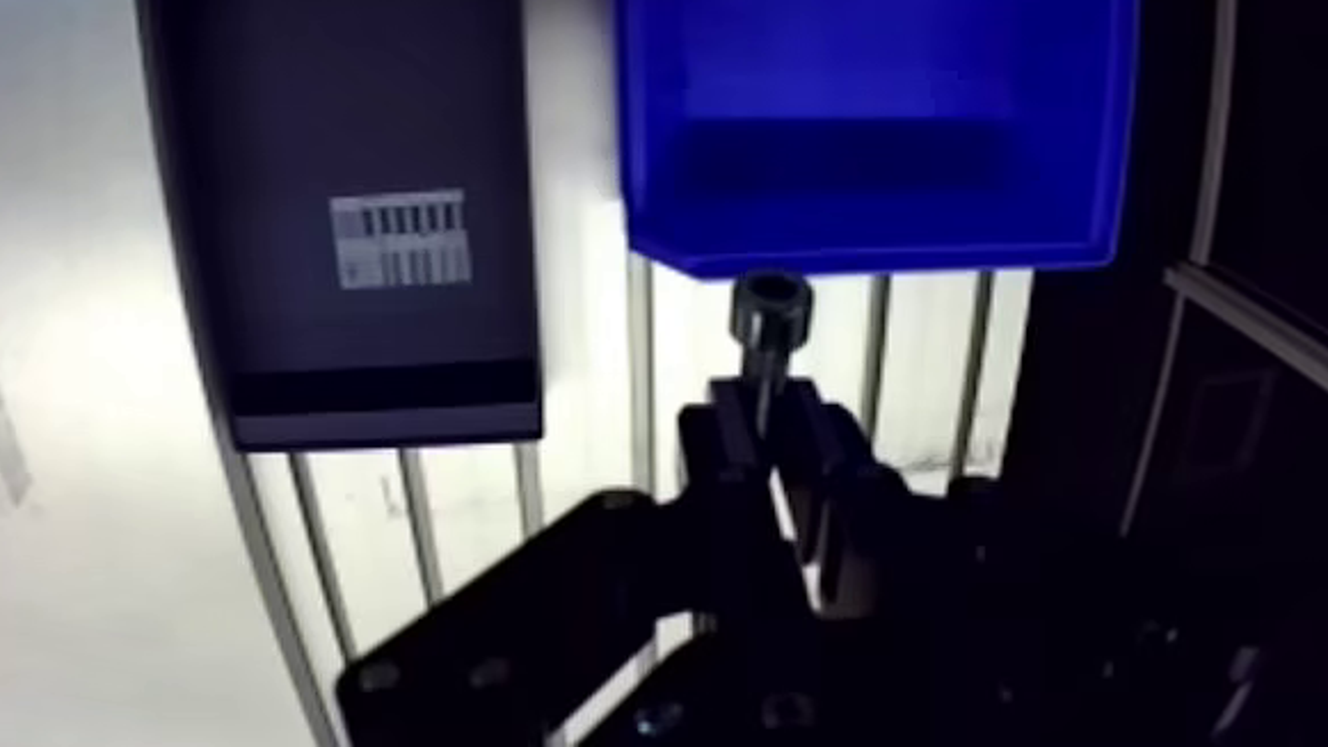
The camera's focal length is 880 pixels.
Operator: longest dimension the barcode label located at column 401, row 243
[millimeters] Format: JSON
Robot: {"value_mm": 51}
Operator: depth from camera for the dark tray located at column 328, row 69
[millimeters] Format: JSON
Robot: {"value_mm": 294}
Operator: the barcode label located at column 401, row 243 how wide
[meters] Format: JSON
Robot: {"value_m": 0.036}
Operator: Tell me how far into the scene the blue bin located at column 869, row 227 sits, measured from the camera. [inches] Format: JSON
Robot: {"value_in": 11.4}
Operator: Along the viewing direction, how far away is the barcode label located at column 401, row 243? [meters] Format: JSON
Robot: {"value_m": 0.321}
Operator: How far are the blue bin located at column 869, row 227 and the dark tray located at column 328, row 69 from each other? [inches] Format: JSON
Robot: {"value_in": 7.8}
